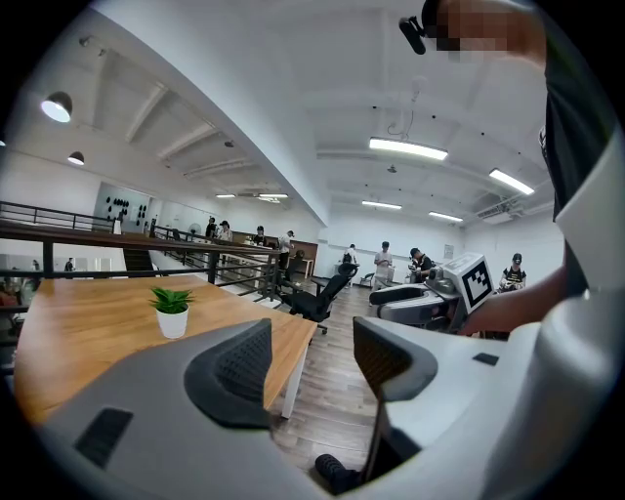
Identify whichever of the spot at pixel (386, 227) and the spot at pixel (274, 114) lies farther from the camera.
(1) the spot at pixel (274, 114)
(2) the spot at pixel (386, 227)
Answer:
(2)
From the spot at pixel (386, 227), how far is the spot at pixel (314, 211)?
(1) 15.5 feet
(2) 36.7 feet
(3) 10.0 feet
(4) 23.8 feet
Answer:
(3)
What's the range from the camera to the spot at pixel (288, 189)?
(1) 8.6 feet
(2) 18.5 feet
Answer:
(1)
